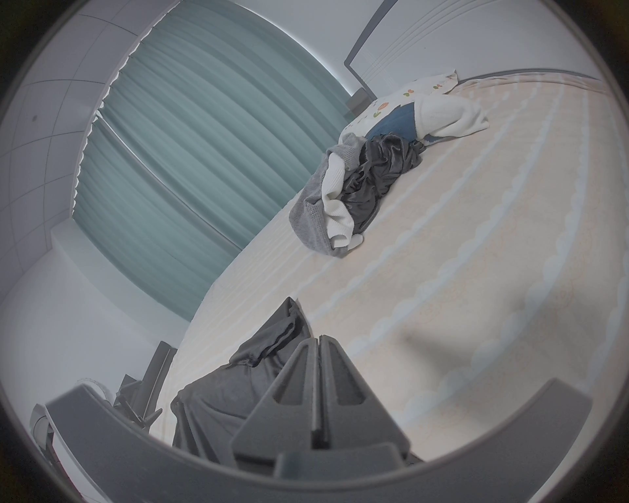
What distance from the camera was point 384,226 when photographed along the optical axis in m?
0.25

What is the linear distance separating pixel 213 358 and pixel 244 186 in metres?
1.37

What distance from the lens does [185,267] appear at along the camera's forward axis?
1691mm

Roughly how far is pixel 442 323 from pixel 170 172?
1.97m

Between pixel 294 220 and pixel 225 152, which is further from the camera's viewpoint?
pixel 225 152

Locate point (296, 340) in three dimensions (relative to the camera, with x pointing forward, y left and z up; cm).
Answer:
(21.1, 2.3, -11.9)

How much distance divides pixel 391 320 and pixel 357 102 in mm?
1475

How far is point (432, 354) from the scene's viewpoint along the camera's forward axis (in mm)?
103

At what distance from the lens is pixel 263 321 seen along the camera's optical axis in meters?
0.32

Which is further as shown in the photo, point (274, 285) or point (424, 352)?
point (274, 285)

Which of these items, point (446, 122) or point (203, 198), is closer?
point (446, 122)

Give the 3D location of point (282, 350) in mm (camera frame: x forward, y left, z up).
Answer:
(210, 42, -134)

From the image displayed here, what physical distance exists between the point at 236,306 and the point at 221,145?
4.506 ft

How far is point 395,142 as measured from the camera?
0.28 metres

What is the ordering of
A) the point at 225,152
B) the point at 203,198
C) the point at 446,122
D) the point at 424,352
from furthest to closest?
the point at 203,198 > the point at 225,152 > the point at 446,122 > the point at 424,352

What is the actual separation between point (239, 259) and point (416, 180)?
3.709ft

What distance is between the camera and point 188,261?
65.38 inches

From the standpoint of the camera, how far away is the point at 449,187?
0.19 meters

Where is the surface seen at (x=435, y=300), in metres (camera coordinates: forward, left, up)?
(0.129, -0.109, -0.043)

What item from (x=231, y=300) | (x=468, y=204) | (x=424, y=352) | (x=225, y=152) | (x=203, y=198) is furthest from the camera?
(x=203, y=198)

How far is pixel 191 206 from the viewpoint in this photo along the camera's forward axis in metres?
1.39

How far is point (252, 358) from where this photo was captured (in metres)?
0.23

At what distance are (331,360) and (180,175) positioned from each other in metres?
1.86
